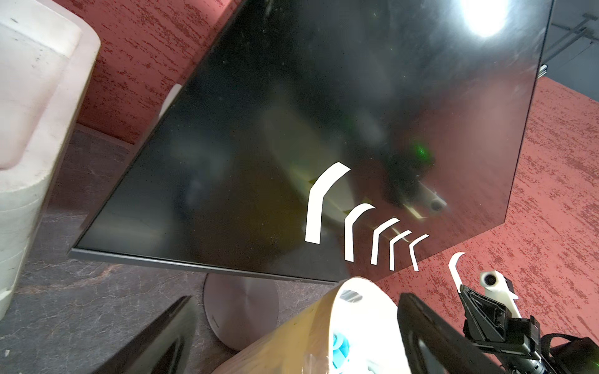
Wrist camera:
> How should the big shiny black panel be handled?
Hold it by its edges, gently.
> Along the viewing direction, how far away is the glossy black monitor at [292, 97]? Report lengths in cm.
12.1 centimetres
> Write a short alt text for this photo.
A tilted glossy black screen in front of a rough red wall, seen from a gripper's camera.
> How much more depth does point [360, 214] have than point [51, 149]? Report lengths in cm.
9.5 centimetres
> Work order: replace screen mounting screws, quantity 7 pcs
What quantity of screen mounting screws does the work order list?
7 pcs
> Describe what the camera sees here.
A large, shiny black panel that looks like a screen is tilted across the view, with several bent white marks along its lower right part. A white foam-like container is at the left edge, and a pale cylinder with something light blue inside is near the bottom. Behind them are a rough red wall and a dark grey surface, and part of a robot arm or gripper shows at the lower right.
